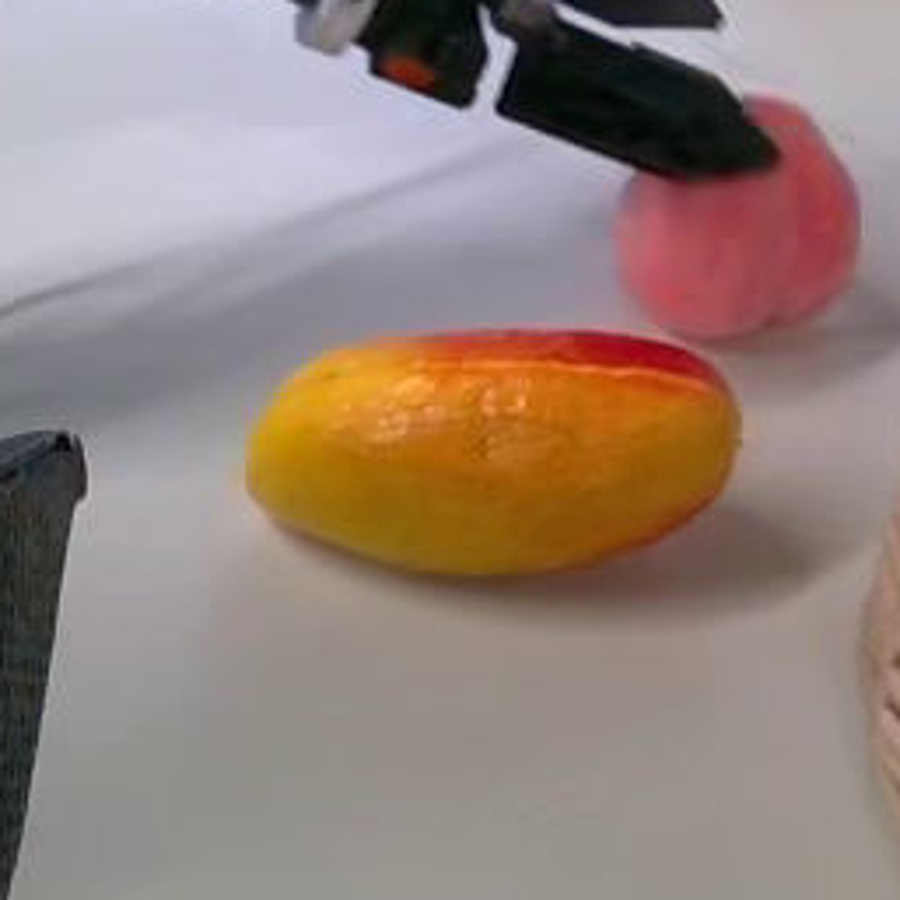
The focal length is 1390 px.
the mango near (467, 450)_width: 51 millimetres
